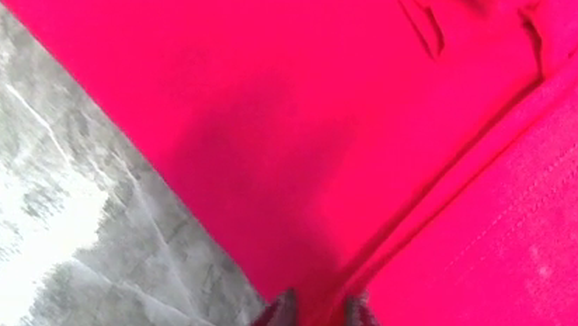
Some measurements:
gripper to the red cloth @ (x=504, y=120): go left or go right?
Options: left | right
right

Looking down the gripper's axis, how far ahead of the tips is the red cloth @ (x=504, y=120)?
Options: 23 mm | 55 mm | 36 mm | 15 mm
55 mm

